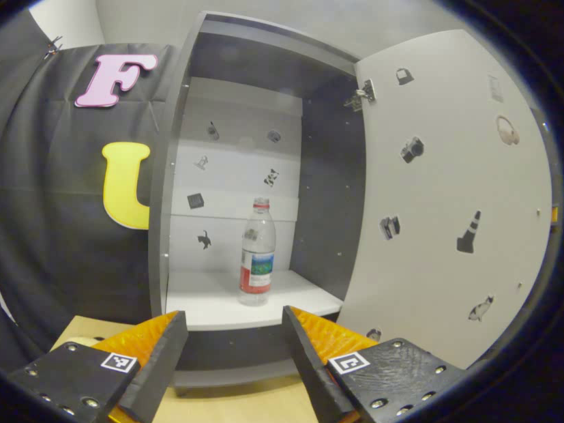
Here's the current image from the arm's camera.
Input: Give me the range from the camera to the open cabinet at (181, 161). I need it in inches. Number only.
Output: 20.1
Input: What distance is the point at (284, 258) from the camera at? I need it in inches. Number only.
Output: 26.3
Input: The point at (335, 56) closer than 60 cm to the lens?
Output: yes
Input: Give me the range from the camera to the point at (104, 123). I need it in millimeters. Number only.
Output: 505
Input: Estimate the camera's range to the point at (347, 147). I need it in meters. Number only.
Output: 0.472
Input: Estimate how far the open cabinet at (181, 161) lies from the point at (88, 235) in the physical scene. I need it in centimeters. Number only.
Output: 42.8
